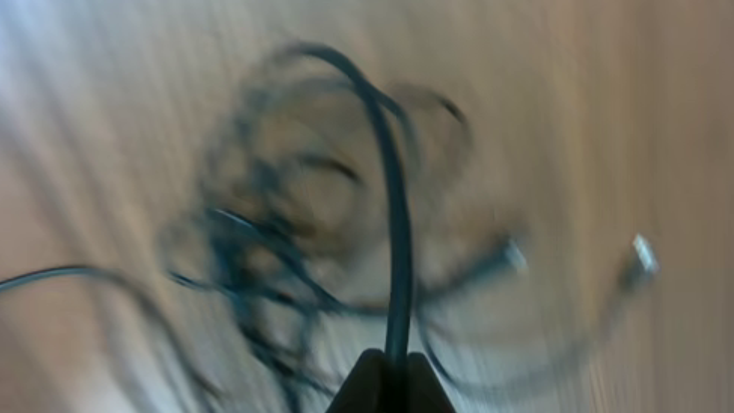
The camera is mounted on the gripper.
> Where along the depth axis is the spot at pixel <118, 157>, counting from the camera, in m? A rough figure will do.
0.21 m
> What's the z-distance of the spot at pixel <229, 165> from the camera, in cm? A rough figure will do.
22 cm
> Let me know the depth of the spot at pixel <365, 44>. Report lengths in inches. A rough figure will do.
8 in
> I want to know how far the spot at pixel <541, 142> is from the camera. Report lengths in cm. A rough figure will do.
24 cm
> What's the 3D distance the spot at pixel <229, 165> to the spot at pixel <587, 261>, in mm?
195 mm
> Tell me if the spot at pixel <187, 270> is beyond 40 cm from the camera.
nope
